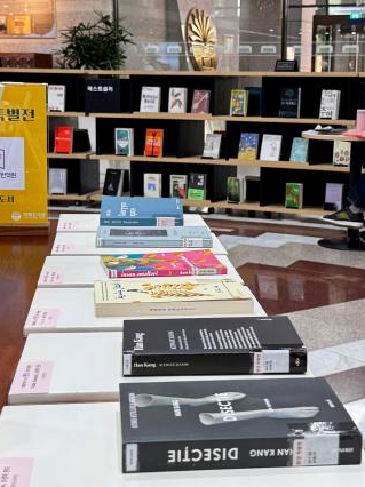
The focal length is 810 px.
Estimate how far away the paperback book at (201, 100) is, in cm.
735.2
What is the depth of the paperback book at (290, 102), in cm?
703.1
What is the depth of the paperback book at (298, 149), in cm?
699.2
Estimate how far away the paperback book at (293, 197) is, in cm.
706.2
